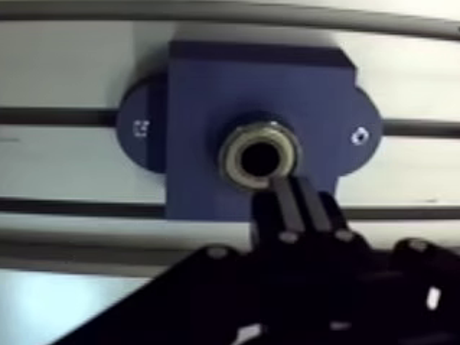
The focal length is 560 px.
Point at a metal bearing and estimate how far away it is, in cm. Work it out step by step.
Position in the image: (261, 146)
Opposite edges: (224, 174), (293, 133)
Size in pixels = sqrt((293 - 224)^2 + (174 - 133)^2) = 80 px
True size: about 3.2 cm
Distance = focal length * true size / size in pixels = 560 * 3.2 / 80 = 22.4 cm
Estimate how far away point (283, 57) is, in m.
0.218
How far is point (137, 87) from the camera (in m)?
0.232
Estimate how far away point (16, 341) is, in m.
0.300
